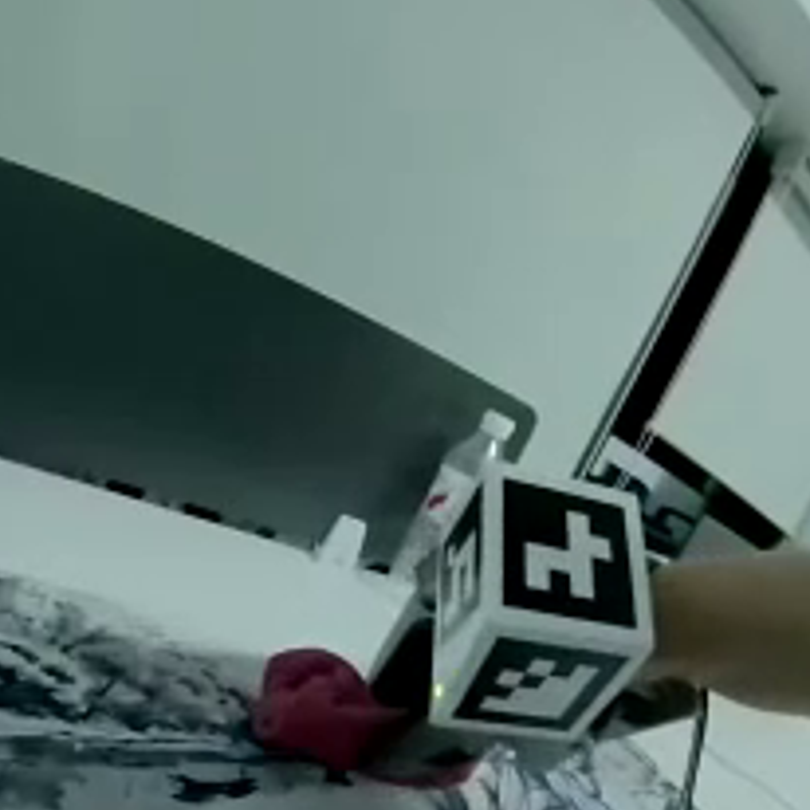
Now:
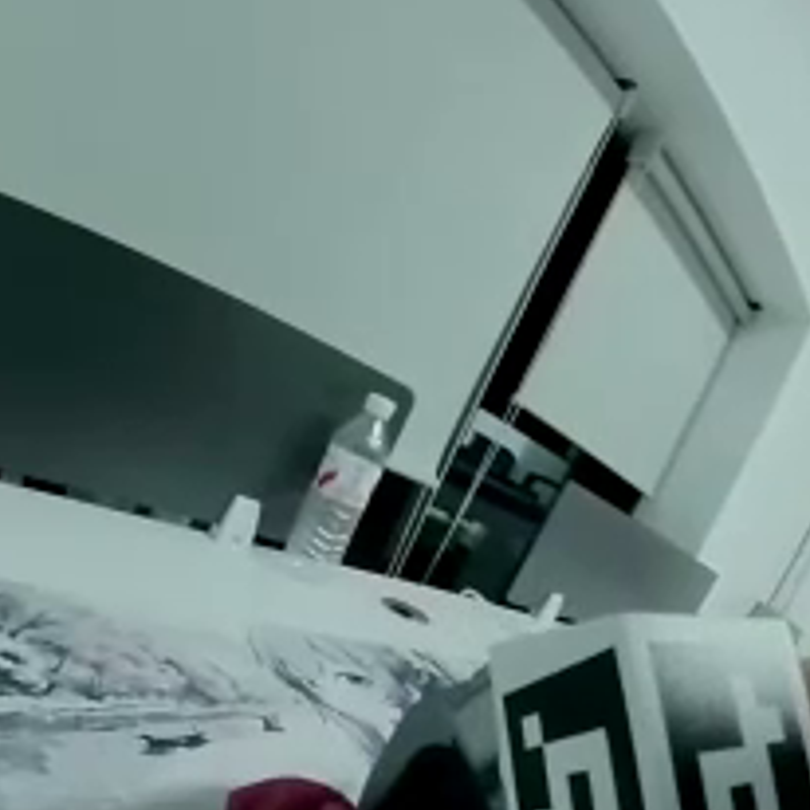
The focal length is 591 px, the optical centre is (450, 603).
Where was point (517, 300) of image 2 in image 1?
[652, 320]
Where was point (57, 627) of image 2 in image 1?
[116, 644]
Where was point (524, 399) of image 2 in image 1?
[659, 426]
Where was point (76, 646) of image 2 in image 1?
[132, 667]
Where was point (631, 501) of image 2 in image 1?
[771, 540]
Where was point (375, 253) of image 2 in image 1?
[501, 267]
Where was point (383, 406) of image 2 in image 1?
[500, 426]
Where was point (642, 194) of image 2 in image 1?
[788, 208]
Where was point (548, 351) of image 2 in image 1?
[685, 376]
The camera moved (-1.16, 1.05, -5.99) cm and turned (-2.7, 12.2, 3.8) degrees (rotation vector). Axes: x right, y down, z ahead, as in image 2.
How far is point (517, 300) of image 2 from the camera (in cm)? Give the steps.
In image 1: (652, 320)
Lens distortion: too large to triangulate
Estimated depth ≈ 100.3 cm
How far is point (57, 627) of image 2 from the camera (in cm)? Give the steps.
In image 1: (116, 644)
Lens distortion: too large to triangulate
Estimated depth ≈ 34.5 cm
